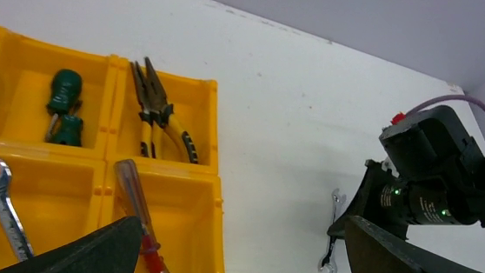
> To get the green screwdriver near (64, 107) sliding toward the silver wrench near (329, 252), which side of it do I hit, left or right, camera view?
Left.
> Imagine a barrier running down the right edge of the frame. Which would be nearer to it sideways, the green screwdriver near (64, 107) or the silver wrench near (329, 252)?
The silver wrench.
